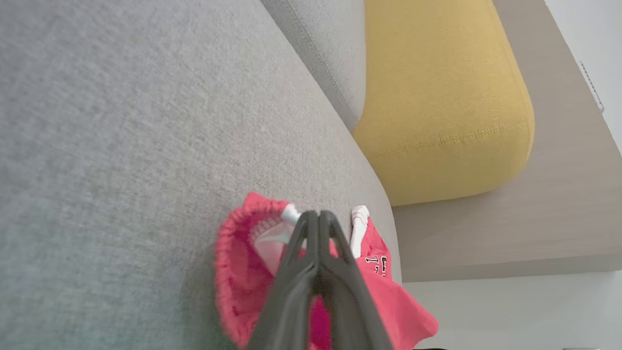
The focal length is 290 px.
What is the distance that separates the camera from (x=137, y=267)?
0.359ft

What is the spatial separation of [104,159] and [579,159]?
0.839 m

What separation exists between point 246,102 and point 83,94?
0.359 feet

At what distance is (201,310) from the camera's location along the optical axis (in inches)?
5.19

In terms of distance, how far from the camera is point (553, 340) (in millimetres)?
644

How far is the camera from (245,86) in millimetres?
211

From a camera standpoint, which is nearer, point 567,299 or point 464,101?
point 464,101

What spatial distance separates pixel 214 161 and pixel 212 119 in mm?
26

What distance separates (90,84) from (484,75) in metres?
0.629

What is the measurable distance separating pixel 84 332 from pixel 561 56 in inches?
39.45

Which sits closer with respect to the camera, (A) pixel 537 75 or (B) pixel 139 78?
(B) pixel 139 78

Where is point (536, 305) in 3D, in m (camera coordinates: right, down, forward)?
(0.567, 0.327, 0.689)

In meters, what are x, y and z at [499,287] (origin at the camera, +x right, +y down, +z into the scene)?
(0.501, 0.297, 0.741)

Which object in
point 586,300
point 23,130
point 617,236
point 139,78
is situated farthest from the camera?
point 586,300

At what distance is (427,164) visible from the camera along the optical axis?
0.588m

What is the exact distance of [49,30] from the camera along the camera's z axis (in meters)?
0.101

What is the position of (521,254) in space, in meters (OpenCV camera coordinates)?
(0.461, 0.172, 0.614)

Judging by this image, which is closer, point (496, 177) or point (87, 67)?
point (87, 67)

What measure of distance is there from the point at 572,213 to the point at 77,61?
810 mm

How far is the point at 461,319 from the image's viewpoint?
0.745 meters

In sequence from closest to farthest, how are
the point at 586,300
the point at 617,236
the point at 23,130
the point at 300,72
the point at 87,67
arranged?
the point at 23,130 < the point at 87,67 < the point at 300,72 < the point at 617,236 < the point at 586,300

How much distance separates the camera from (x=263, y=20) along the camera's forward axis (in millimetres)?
267

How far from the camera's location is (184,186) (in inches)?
5.51
